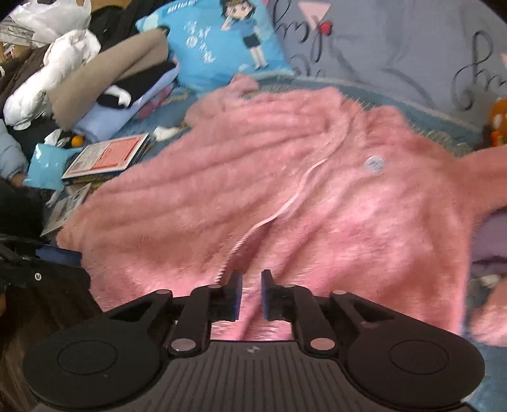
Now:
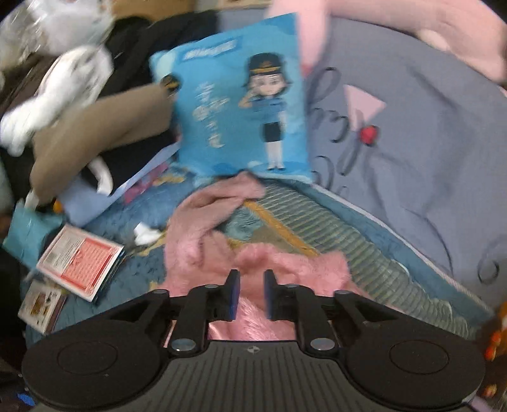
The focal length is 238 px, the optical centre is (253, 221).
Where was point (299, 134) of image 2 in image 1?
[273, 39]
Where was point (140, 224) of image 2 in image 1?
[158, 127]
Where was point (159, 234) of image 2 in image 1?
[176, 129]
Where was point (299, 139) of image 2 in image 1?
[274, 43]
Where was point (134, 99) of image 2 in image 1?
[137, 39]
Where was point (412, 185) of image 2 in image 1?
[373, 50]
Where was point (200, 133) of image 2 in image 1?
[195, 55]
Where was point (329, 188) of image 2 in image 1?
[309, 74]
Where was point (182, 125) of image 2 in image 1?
[178, 55]
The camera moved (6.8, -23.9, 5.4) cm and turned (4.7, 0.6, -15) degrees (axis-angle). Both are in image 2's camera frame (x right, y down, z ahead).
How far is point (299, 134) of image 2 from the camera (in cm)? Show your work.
In image 1: (273, 39)
Lens distortion: too large to triangulate
Depth by eye: about 50.8 cm
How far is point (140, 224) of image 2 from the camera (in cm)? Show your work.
In image 1: (158, 127)
Lens distortion: too large to triangulate
Depth by eye: about 45.9 cm
